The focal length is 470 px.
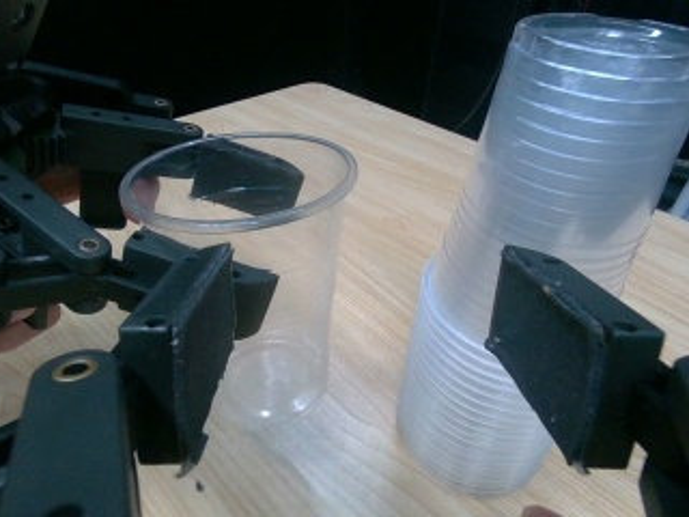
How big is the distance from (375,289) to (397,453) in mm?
117

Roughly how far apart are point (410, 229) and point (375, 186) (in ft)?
0.233

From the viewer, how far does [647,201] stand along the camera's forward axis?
0.135 meters

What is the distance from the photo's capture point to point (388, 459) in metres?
0.222

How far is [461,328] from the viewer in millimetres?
166

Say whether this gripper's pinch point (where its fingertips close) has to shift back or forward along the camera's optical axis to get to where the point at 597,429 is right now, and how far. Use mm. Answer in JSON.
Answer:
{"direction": "back", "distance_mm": 45}

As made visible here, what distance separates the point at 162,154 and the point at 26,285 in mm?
67

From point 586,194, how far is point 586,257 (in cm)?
2.0

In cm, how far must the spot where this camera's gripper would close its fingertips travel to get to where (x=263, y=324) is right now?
4.2

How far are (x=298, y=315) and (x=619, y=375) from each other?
3.79 inches

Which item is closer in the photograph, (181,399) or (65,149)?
(181,399)

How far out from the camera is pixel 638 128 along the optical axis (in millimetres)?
121

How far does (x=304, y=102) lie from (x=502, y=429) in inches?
19.60

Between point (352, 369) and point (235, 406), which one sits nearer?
point (235, 406)

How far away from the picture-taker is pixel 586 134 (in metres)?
0.124

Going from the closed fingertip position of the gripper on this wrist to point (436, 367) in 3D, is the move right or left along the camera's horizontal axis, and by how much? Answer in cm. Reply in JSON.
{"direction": "right", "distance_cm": 3.3}

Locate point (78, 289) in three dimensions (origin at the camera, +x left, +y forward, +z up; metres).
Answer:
(0.066, 0.112, -0.008)

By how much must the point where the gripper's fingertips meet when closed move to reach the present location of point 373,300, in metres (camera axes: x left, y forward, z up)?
(-0.016, 0.197, -0.019)

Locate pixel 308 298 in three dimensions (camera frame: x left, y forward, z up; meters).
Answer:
(0.011, 0.146, -0.012)

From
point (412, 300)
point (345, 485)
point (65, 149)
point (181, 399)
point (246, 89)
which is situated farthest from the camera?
point (246, 89)

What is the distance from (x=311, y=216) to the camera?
0.421ft

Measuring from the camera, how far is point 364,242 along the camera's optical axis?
14.15 inches

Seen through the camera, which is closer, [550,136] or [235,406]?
[550,136]

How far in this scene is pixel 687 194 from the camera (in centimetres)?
147.9

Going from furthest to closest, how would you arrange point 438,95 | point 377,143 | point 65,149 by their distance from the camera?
1. point 438,95
2. point 377,143
3. point 65,149

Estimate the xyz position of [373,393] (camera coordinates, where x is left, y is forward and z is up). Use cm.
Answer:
(-1.5, 25.1, -7.2)

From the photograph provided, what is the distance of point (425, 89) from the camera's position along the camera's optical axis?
164.0cm
